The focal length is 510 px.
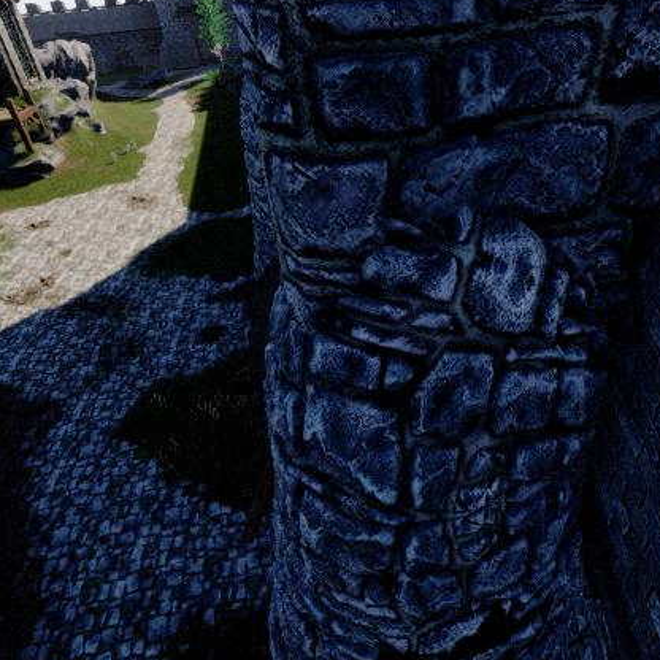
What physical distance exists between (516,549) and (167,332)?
18.2 m

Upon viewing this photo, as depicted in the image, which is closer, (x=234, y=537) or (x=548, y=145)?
(x=548, y=145)

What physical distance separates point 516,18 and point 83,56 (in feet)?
164

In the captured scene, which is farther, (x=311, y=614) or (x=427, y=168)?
(x=311, y=614)

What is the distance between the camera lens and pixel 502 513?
10.7ft

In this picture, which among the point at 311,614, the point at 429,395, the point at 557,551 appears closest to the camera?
the point at 429,395

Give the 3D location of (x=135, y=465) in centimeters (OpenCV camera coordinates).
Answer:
(-555, 389, 1499)

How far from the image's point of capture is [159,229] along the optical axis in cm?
2685

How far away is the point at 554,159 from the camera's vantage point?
2.52 metres

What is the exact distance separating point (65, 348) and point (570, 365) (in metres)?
19.8

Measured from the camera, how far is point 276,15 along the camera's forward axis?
208cm

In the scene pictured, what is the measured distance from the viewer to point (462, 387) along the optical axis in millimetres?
2745

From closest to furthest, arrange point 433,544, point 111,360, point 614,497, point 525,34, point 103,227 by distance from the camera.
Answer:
point 525,34 → point 433,544 → point 614,497 → point 111,360 → point 103,227

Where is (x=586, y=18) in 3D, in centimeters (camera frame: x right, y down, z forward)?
(113, -137, 214)

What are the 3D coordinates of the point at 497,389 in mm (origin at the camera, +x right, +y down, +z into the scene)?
(969, 341, 2886)

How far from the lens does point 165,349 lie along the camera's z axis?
756 inches

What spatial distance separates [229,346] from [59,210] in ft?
58.1

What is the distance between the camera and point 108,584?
1225 centimetres

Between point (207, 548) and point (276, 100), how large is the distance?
12603 millimetres

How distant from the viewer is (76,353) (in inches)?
757

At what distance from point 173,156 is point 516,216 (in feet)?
122

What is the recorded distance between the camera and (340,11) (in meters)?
2.02

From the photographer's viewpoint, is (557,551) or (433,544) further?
(557,551)
